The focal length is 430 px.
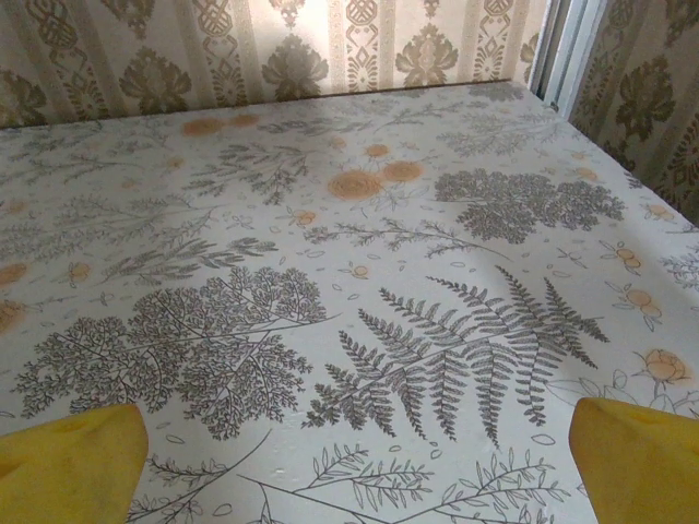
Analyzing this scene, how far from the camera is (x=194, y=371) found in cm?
20.9

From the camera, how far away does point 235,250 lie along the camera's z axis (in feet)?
0.900

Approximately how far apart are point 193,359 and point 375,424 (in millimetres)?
96

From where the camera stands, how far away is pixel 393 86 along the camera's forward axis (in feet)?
1.552

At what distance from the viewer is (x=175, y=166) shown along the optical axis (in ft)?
1.165

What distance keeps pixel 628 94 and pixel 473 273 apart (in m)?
0.288

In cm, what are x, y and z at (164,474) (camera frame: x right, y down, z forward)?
(-7.7, 8.7, 17.3)

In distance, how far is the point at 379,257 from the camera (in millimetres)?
266

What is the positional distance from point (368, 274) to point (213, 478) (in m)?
0.133

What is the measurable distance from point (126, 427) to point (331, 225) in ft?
0.704

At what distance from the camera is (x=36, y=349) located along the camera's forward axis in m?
0.221

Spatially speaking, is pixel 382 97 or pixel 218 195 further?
pixel 382 97

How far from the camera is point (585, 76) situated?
45.2 cm

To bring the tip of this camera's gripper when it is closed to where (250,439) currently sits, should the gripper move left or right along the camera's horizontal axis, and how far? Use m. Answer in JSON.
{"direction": "left", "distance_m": 0.045}

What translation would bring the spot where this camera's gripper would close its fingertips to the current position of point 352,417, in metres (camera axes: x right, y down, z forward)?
(-0.001, 0.034, 0.096)

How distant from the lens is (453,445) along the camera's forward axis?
179 millimetres

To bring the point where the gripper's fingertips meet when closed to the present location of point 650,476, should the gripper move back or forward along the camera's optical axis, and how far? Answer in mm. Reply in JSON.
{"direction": "back", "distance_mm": 23}

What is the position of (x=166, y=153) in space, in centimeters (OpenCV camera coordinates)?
(-16.3, -9.5, 37.1)

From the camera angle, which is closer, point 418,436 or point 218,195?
point 418,436

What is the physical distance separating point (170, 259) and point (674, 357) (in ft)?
0.933

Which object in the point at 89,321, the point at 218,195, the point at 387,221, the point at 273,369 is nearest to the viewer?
the point at 273,369

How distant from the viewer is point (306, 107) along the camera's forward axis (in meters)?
0.433

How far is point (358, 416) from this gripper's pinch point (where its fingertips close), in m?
0.102

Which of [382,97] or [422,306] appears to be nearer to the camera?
[422,306]

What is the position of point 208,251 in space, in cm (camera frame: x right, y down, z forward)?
(-9.3, -0.6, 27.4)

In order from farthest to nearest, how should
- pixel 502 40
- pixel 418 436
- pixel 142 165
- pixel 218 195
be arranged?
pixel 502 40, pixel 142 165, pixel 218 195, pixel 418 436

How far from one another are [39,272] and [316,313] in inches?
7.08
